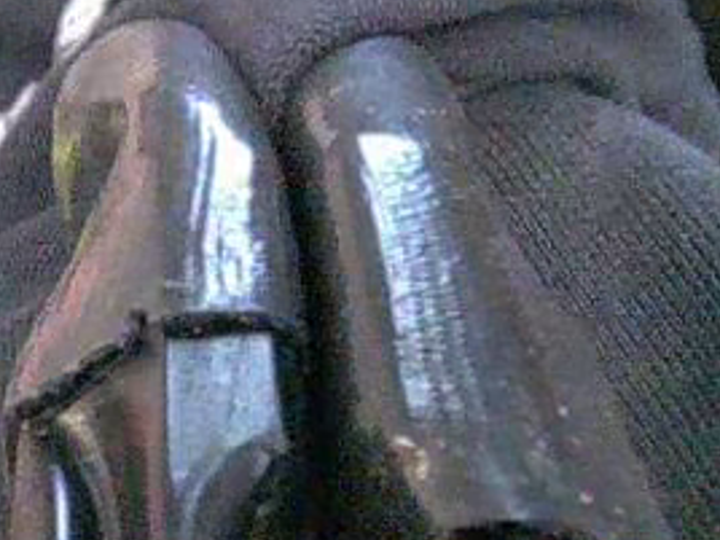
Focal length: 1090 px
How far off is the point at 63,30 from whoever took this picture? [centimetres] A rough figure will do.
25
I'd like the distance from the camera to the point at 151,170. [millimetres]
70
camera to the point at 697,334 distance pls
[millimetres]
101
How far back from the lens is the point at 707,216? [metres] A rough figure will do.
0.11
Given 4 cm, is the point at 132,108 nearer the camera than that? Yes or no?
no
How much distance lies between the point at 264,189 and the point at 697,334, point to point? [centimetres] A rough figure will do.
5
